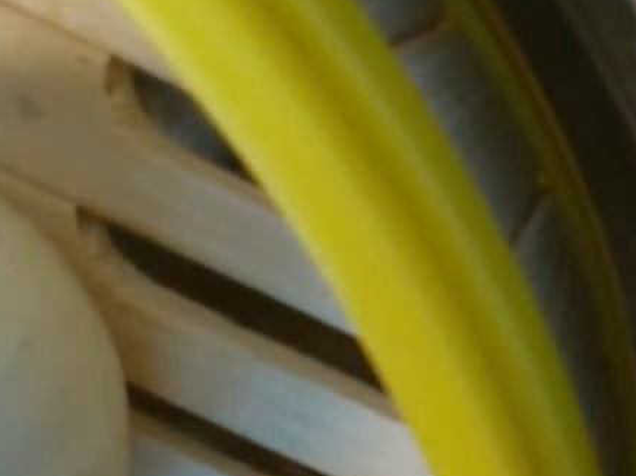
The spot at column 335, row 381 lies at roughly 12.3 cm from the camera.
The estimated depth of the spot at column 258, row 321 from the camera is 12.5 cm.
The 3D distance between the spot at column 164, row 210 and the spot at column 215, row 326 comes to 1.2 cm.
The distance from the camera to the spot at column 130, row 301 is 12.4 cm.
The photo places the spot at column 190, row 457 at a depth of 12.8 cm.
